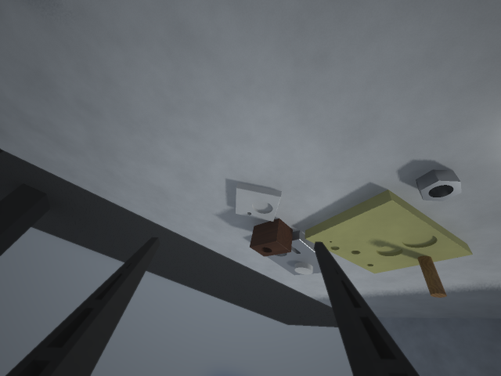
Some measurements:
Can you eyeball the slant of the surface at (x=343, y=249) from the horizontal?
1°

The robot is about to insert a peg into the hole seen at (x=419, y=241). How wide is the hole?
0.040 m

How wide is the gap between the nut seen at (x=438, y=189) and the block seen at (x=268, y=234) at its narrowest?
0.190 m

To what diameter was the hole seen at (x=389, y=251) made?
0.036 m

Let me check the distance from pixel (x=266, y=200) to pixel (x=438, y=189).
0.203 m

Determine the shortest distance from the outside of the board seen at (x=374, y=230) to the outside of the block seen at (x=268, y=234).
0.022 m

